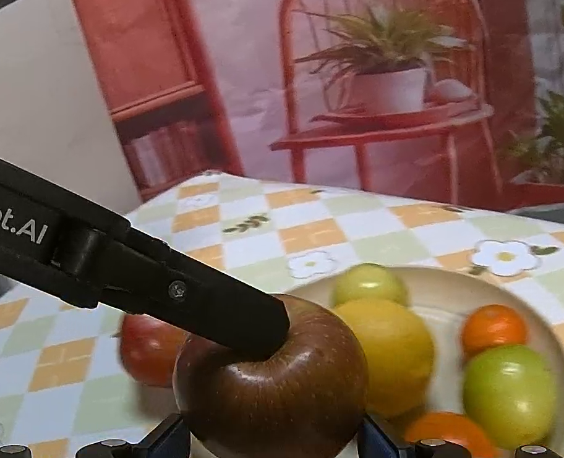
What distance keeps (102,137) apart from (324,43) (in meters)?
0.639

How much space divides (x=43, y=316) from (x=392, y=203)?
366 millimetres

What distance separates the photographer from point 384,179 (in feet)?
3.048

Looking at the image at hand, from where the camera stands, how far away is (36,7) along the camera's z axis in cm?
97.8

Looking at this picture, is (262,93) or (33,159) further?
(33,159)

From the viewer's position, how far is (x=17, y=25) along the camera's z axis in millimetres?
988

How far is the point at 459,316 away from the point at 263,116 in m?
0.665

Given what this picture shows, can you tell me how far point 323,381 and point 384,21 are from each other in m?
0.828

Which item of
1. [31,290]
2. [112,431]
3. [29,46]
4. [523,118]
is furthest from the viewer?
[29,46]

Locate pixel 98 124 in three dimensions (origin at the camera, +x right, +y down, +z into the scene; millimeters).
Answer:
(-469, -286, 1120)

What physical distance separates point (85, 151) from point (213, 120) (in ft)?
1.608

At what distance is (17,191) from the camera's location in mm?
75

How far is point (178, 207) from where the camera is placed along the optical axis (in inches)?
22.60

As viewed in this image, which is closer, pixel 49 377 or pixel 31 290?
pixel 49 377

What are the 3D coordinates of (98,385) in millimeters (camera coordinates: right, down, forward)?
(-130, 106, 293)

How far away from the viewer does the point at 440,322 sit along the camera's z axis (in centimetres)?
26.7

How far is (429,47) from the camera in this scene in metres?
0.822

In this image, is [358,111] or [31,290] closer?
[31,290]

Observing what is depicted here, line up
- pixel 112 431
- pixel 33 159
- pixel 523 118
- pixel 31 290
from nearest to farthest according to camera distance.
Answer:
pixel 112 431, pixel 31 290, pixel 523 118, pixel 33 159

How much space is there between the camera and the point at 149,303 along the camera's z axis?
105 mm

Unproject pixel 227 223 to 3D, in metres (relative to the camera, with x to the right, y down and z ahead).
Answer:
(-0.058, -0.006, 0.493)

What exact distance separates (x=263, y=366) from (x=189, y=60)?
2.564 ft

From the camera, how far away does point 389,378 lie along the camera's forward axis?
0.188 m
